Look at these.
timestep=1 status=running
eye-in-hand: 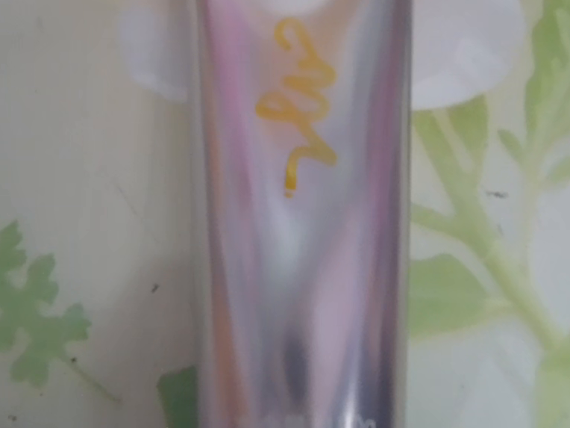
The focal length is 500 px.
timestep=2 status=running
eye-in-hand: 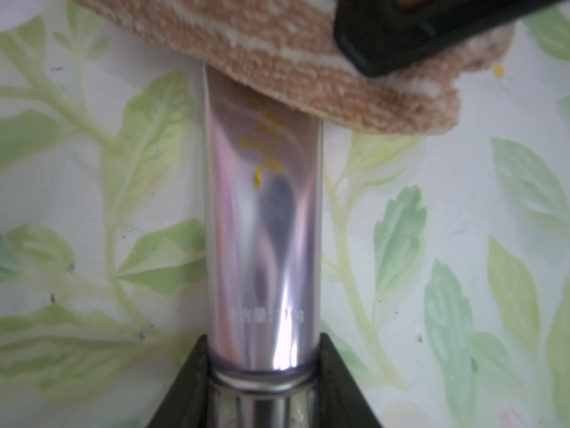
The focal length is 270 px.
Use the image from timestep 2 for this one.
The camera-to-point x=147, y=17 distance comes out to 0.070 metres.
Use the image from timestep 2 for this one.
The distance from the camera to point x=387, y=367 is 0.112 metres.
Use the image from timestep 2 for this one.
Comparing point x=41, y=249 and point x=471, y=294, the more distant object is point x=471, y=294.
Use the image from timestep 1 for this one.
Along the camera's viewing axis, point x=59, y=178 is 0.103 metres out.
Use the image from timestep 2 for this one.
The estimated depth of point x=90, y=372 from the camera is 0.092 metres.
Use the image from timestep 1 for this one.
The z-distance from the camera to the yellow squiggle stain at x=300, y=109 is 0.090 metres.
